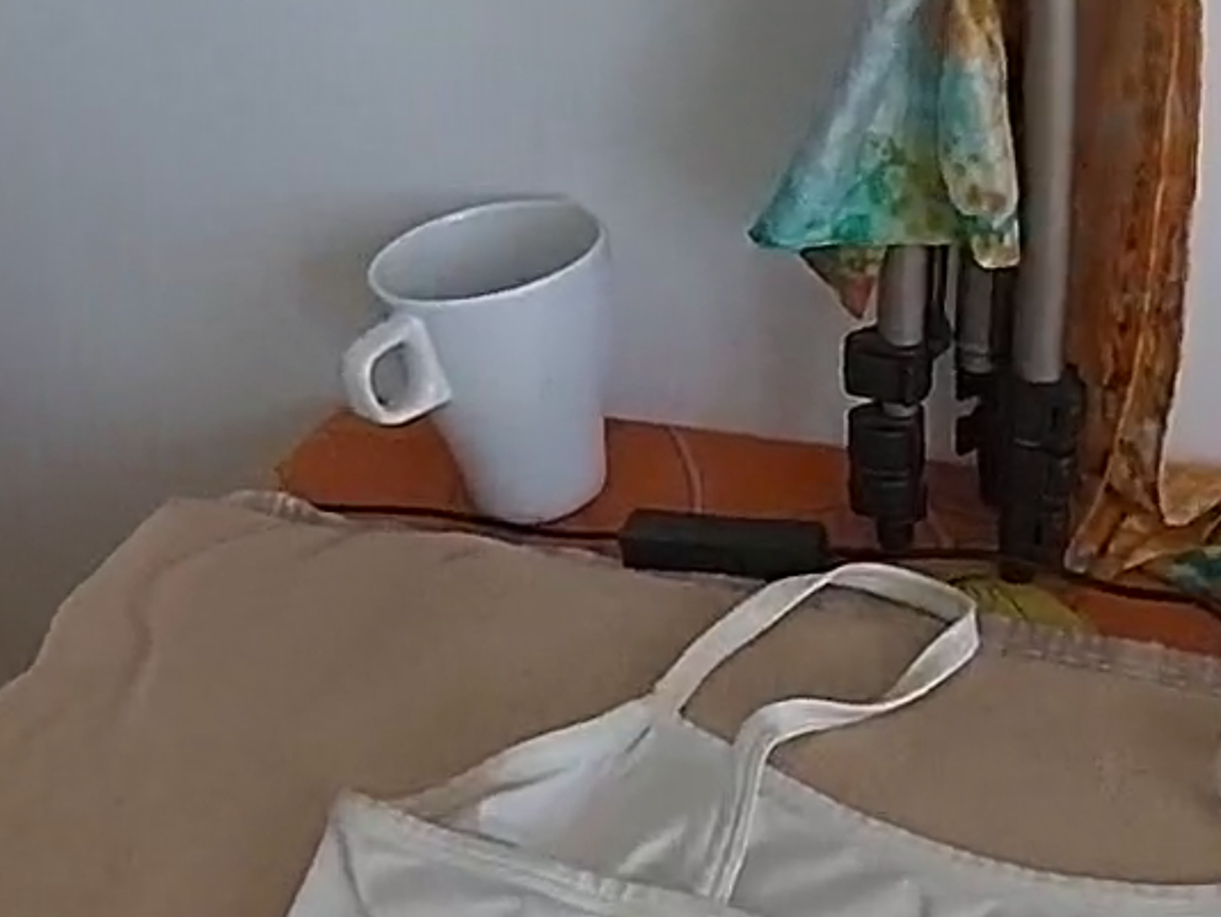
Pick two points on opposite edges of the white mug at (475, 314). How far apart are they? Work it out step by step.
Actual span ≈ 11.0 cm
Endpoints: (473, 503), (477, 206)
Apparent span = √((477 − 473)² + (503 − 206)²) = 297 px
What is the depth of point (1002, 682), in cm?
39.3
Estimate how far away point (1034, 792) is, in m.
0.36
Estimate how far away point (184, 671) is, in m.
0.46
